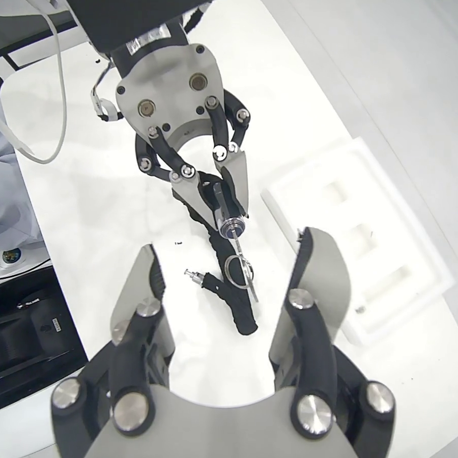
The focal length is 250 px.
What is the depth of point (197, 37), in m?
0.495
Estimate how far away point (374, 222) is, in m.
0.414
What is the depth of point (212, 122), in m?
0.173
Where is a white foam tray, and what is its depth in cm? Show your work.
Location: (340, 192)
Edge pixels: (310, 159), (407, 319)
Apparent size = sqrt((407 - 310)^2 + (319 - 159)^2) = 187 px
True size ≈ 31.2 cm
Distance = focal length * true size / apparent size = 250 * 31.2 / 187 = 41.7 cm
